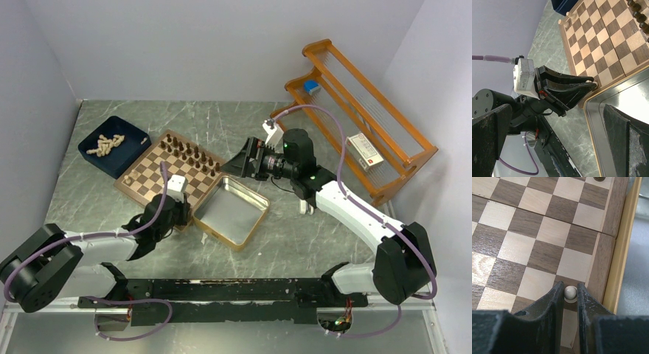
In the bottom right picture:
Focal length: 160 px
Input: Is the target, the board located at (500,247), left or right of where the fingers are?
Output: Left.
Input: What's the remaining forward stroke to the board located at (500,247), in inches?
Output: 1.3 in.
